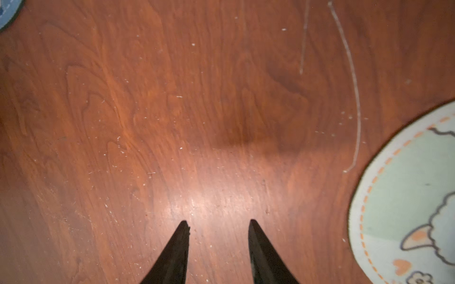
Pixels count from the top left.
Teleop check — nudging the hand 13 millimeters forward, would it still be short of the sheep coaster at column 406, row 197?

Yes

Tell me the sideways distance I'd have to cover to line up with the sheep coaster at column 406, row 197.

Right: 142 millimeters

